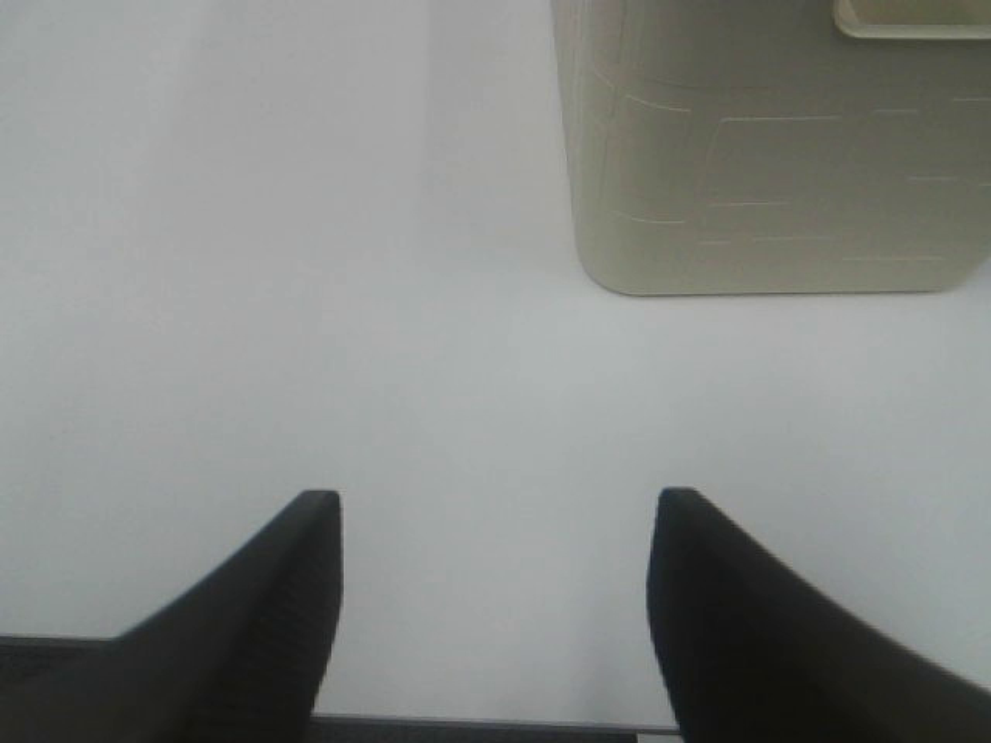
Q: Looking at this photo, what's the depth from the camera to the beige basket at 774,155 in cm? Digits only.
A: 31.3
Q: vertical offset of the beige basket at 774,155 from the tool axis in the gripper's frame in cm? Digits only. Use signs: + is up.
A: +3.2
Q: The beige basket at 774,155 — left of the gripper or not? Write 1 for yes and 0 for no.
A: 0
